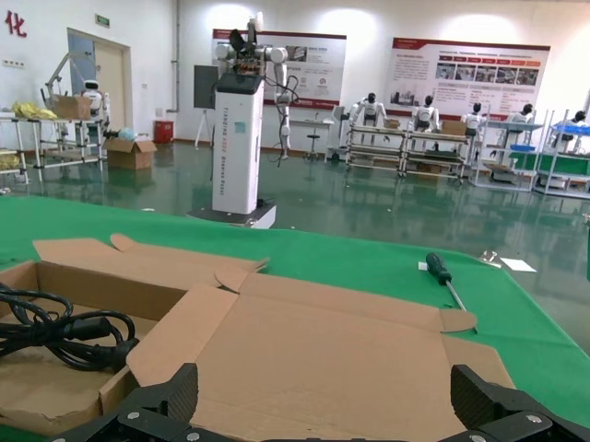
Operator: how far is point column 569, row 311 from the lid seen at column 331, row 360 in real life
Use m. Roughly is fine.
Robot: 2.6m
Operator: Which is the closer of the two, the lid seen at column 331, row 360 or point column 139, row 192?
Robot: the lid seen at column 331, row 360
Operator: Report the depth value at point column 502, row 94. Use m. Roughly is fine.
Robot: 6.0m
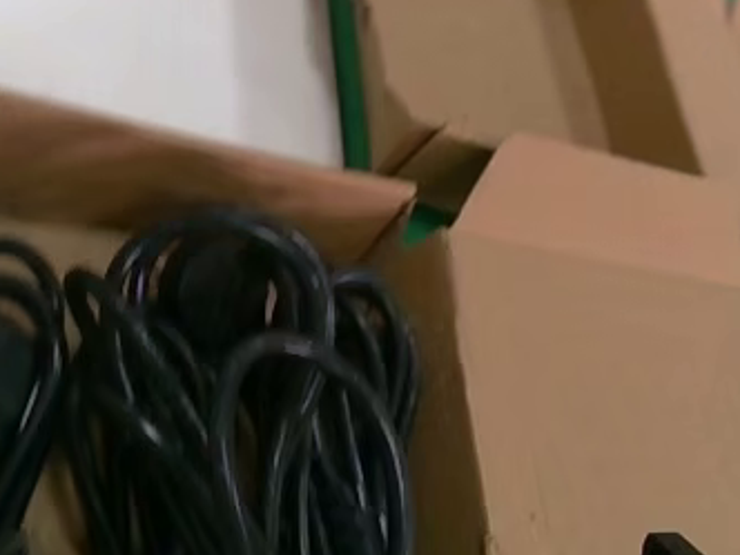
Operator: how far is the empty box seen at column 464, row 30 from point column 302, row 168 in real life
Use m. Roughly is fine.
Robot: 0.2m
Operator: Which is the closer of the two, point column 714, row 493 or the empty box seen at column 464, row 30?
Robot: point column 714, row 493
Operator: Report the depth value at point column 76, row 252. Use m. Roughly is fine.
Robot: 0.3m
